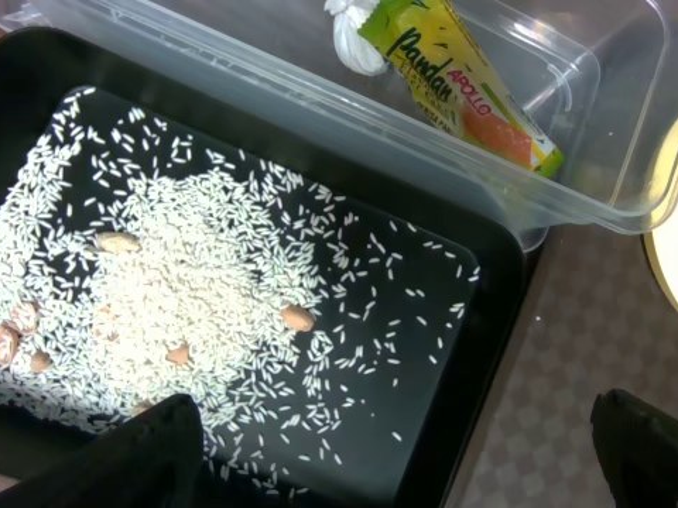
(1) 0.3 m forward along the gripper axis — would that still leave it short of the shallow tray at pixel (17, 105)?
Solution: No
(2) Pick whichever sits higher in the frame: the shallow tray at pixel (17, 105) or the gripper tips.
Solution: The shallow tray at pixel (17, 105)
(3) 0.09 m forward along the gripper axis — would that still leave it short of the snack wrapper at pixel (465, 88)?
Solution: Yes
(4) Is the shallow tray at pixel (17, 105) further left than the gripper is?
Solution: Yes
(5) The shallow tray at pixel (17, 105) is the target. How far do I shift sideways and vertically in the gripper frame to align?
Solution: 0.185 m left / 0.040 m up
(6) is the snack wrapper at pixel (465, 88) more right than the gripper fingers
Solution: Yes
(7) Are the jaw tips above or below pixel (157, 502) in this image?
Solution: Above
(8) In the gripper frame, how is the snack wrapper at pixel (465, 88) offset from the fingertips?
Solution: 0.040 m right / 0.044 m up / 0.193 m forward
